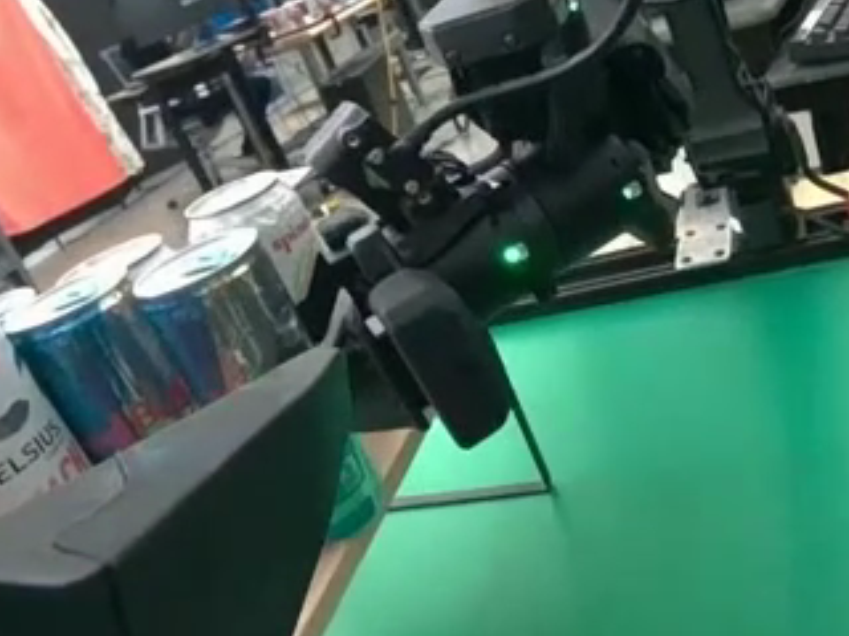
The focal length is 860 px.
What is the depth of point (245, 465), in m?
0.08
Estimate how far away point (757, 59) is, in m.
1.02
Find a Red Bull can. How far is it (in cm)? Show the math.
Location: (216, 306)
Edge pixels: (161, 343), (279, 284)
Apparent size = sqrt((279 - 161)**2 + (343 - 284)**2) = 132 px
Real size ~ 5.4 cm
Depth = focal length * real size / apparent size = 860 * 5.4 / 132 = 35.2 cm
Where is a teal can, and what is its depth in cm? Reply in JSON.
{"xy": [356, 507], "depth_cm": 37.4}
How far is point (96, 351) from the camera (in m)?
0.34
